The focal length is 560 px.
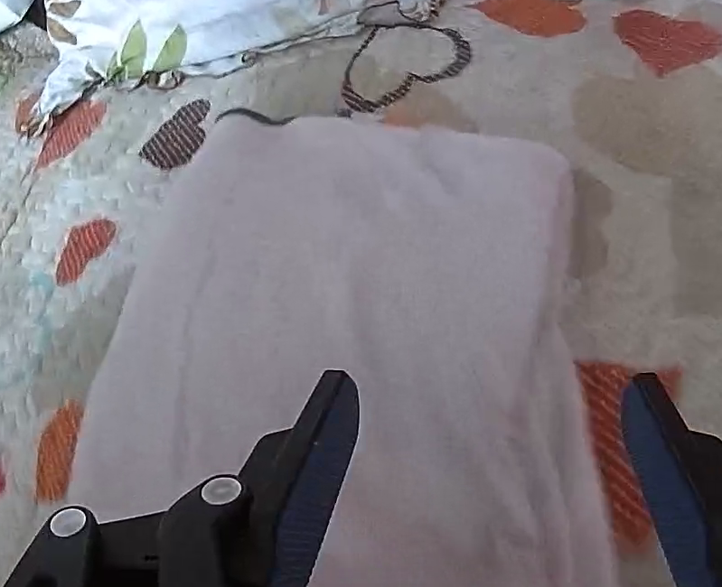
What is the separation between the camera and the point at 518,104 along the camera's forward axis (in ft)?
1.108

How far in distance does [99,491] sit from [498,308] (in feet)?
0.644

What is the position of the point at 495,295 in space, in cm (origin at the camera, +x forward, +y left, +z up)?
(24.7, -6.1, -0.1)

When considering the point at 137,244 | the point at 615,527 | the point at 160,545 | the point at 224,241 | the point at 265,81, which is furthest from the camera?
the point at 265,81

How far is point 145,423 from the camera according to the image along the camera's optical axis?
0.730ft

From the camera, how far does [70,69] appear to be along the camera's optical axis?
502 mm

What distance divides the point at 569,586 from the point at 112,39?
585mm

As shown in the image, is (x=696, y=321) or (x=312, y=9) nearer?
(x=696, y=321)

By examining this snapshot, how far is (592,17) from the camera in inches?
14.84

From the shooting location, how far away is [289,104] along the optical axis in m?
0.410

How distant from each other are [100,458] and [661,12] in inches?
19.17

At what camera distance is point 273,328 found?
237 mm

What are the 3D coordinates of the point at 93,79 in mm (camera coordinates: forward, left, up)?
(519, 300, 215)

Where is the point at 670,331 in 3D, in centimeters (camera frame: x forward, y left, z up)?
(23.0, -14.2, -2.1)

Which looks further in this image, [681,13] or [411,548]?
[681,13]

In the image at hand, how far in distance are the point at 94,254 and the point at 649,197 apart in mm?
377

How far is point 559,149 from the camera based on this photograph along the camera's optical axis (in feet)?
1.015

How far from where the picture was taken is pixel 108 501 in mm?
208

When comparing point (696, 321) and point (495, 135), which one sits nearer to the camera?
point (696, 321)

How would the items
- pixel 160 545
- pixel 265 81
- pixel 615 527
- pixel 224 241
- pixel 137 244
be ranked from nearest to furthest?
pixel 160 545
pixel 615 527
pixel 224 241
pixel 137 244
pixel 265 81

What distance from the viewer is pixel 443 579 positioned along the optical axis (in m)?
0.186

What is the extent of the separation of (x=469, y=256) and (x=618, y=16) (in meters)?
0.274
